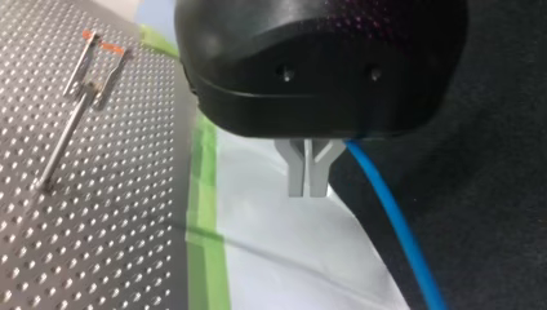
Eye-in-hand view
(1) How far does the camera sit from the point at <93, 172>? In centimeters, please.
Solution: 43.1 cm.
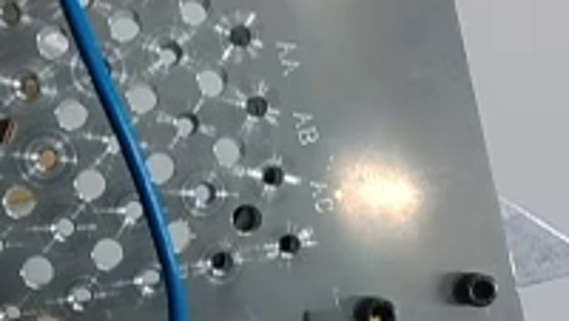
(2) How far does the camera sit from the point at <112, 29>? In centimeters, please.
Solution: 23.5 cm.
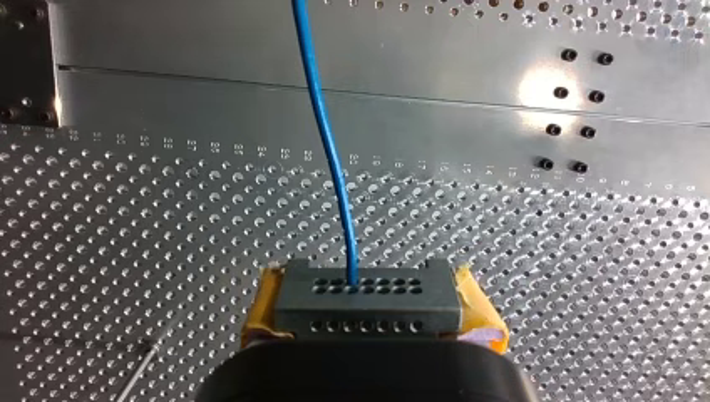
(3) How far does the camera sit from the point at <689, 124>? In centimeters, please.
Solution: 43.1 cm.
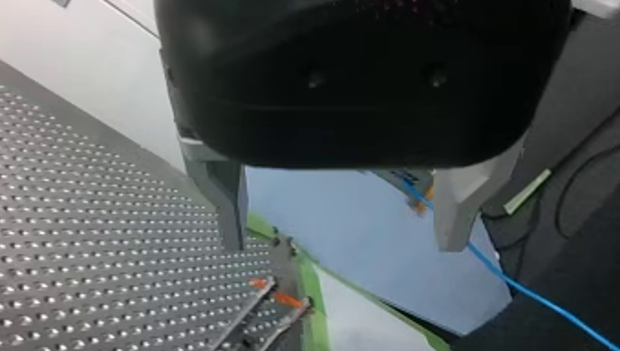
(4) How far does the camera sit from the point at <101, 308>? In centimeters, please.
Solution: 44.4 cm.
